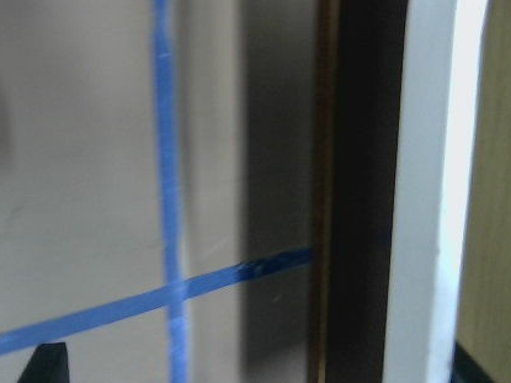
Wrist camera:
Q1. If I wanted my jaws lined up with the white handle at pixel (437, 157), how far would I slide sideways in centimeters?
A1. right by 4.2

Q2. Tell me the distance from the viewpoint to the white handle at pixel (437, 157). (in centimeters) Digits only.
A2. 12.6

